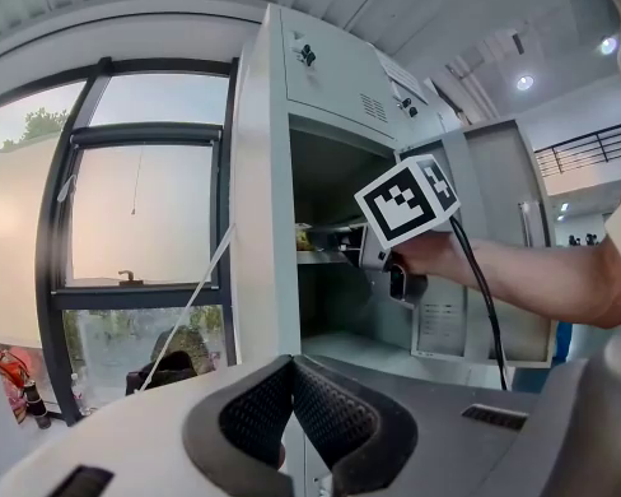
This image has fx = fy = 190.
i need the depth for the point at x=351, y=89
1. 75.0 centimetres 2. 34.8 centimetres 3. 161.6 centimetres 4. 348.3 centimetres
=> 2
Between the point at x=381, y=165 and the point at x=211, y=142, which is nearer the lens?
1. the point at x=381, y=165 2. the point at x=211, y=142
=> 1
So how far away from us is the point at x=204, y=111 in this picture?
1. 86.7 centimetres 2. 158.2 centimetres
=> 1
